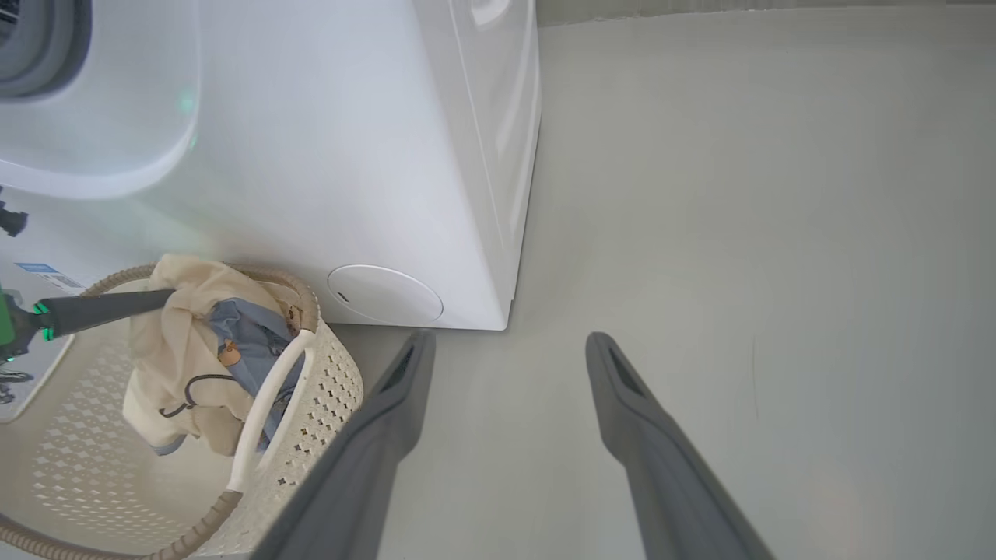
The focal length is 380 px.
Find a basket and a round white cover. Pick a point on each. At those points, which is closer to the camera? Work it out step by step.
Basket: at (327, 390), depth ≈ 30.6 cm
Round white cover: at (385, 293), depth ≈ 34.6 cm
Comparison: 30.6 < 34.6
Answer: basket
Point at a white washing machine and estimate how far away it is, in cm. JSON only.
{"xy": [350, 156], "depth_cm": 21.9}
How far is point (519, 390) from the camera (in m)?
0.364
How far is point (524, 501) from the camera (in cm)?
31.0
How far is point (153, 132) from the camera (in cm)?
24.3
